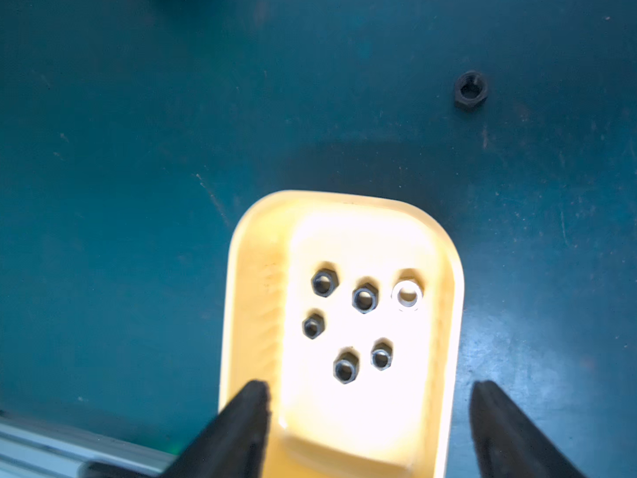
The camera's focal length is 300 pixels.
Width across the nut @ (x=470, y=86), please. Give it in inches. About 1.0 inches across.
